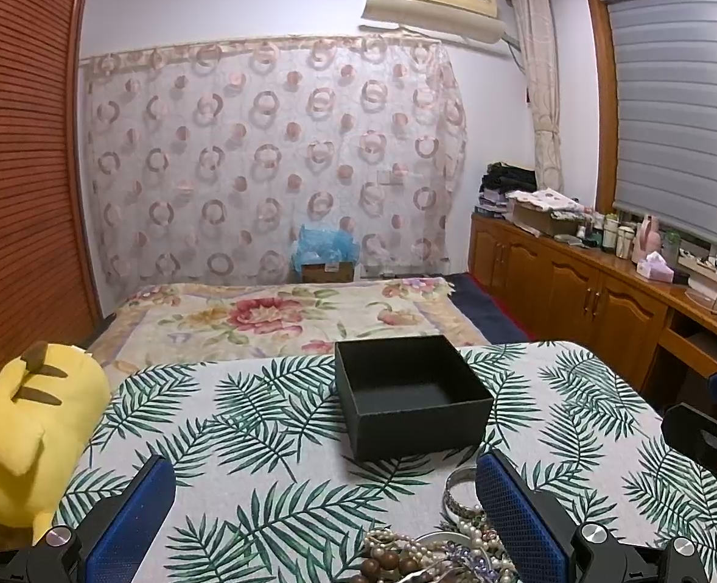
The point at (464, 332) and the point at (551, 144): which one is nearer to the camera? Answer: The point at (464, 332)
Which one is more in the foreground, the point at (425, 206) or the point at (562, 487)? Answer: The point at (562, 487)
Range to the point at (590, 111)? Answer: About 1.70 m
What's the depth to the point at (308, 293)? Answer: About 1.47 m
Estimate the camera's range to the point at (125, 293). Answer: About 2.04 m
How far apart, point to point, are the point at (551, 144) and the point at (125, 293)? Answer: About 2.78 m
